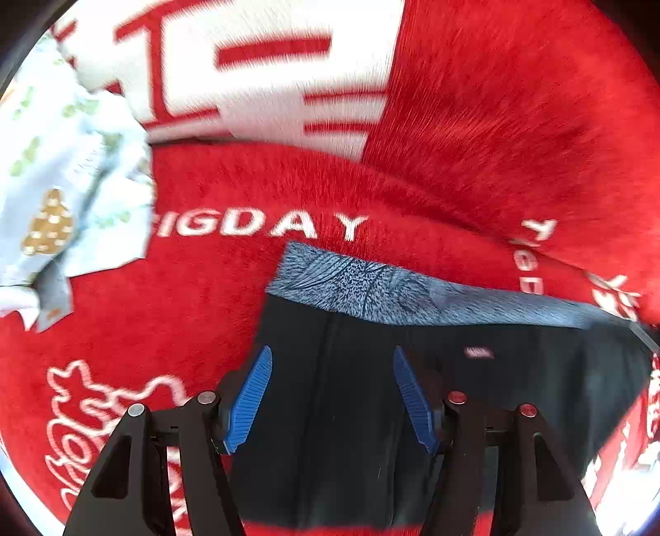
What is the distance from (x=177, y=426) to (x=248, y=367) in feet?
0.131

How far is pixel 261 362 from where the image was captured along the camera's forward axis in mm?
104

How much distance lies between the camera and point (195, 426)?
2.44 inches

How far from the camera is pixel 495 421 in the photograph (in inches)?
2.52

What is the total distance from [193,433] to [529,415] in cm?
10.9

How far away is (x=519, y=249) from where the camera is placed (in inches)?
10.30

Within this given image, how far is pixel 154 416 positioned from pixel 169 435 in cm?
1.1

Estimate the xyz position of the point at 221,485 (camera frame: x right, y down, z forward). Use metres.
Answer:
(-0.028, 0.053, 0.045)

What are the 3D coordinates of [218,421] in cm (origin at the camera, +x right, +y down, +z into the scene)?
(-3.8, 4.8, 7.0)

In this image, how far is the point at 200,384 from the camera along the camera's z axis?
0.155 meters

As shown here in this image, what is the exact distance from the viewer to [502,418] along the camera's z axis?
65 millimetres

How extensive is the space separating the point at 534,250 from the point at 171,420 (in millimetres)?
396

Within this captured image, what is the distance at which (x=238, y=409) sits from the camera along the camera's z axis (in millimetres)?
75

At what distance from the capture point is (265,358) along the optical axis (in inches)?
4.30
